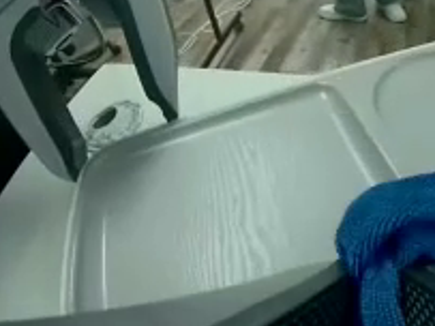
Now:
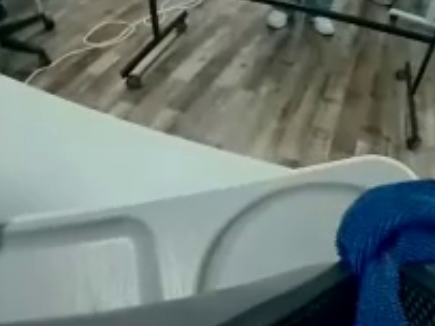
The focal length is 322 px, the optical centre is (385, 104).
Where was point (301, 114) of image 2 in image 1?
hidden
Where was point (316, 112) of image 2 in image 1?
hidden
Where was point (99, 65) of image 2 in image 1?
hidden
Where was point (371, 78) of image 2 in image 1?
[424, 39]
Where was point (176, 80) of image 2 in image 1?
hidden
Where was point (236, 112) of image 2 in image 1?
hidden
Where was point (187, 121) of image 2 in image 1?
hidden
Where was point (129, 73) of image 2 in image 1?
hidden
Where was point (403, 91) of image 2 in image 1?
out of view
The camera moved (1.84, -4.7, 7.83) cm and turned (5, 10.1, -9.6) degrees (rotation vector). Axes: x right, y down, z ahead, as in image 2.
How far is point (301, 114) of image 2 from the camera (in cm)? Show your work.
Match in image 1: hidden, so can't triangulate
Depth by eye ≈ 132.7 cm
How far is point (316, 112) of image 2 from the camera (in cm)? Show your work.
Match in image 1: hidden, so can't triangulate
Depth by eye ≈ 135.7 cm
